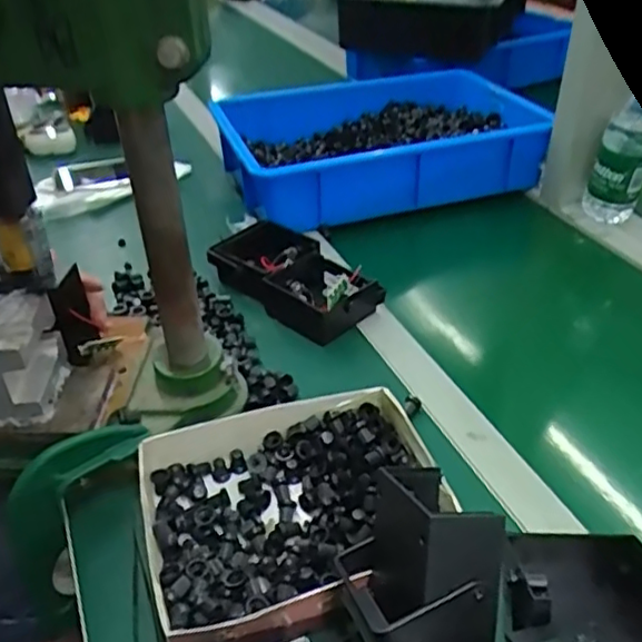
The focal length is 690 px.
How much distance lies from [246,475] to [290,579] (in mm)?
110

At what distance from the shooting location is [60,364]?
0.558m

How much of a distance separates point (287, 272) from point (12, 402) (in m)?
0.294

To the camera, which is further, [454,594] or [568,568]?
[568,568]

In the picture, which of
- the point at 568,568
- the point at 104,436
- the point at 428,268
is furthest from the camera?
the point at 428,268

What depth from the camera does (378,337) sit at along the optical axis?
0.670 meters

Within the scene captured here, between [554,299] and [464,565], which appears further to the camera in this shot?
[554,299]

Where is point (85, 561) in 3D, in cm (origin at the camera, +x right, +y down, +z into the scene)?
(-16.7, 17.0, 48.7)

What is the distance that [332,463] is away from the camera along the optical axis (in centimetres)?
51.8

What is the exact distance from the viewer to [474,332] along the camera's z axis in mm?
974

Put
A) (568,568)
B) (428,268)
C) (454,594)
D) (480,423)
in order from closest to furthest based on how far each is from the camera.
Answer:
(454,594), (568,568), (480,423), (428,268)

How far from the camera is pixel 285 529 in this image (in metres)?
0.487

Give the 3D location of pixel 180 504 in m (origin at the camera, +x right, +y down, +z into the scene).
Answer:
(-0.104, 0.136, 0.508)

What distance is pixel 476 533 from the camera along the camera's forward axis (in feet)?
1.108

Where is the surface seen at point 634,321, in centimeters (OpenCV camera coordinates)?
(38.1, 0.0, 83.4)

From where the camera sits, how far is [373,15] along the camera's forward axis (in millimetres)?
1177

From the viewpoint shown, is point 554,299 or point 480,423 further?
point 554,299

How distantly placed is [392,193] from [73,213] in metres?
0.399

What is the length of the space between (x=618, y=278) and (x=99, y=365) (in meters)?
0.604

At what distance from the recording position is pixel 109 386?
556mm

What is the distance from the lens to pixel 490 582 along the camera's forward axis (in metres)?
0.338

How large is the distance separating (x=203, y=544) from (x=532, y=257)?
0.621 metres

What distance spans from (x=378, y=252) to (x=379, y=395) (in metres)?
0.362
